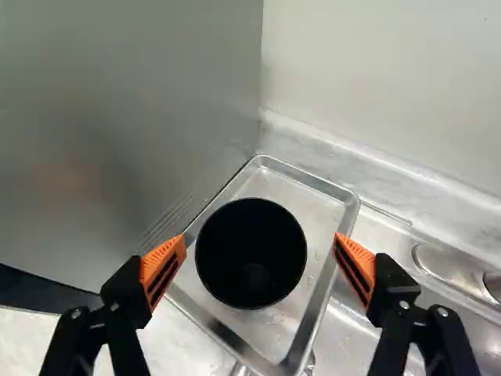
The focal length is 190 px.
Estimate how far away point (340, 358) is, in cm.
39.6
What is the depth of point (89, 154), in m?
0.14
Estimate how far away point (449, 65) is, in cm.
22.4
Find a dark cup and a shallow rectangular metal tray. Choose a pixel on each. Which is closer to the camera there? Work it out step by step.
Dark cup: pixel (251, 243), depth ~ 21.6 cm
Shallow rectangular metal tray: pixel (270, 338), depth ~ 24.3 cm
Comparison: 21.6 < 24.3
Closer: dark cup
